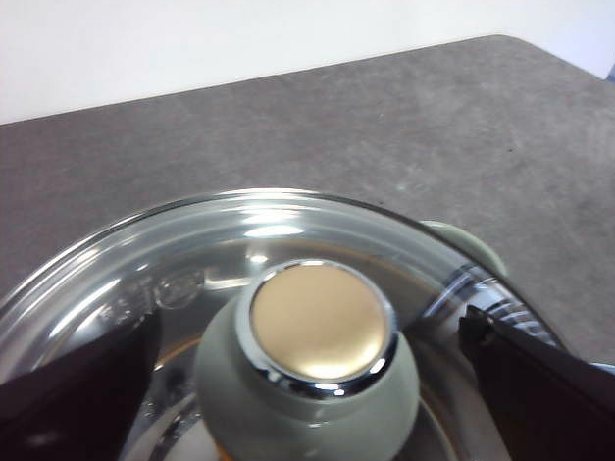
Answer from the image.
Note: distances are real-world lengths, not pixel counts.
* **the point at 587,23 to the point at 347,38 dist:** 28.9 inches
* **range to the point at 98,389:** 3.9 inches
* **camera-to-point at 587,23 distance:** 41.6 inches
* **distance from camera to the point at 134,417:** 4.6 inches
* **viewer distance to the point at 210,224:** 9.4 inches
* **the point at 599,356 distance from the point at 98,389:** 15.4 inches
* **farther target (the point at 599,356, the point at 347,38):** the point at 347,38
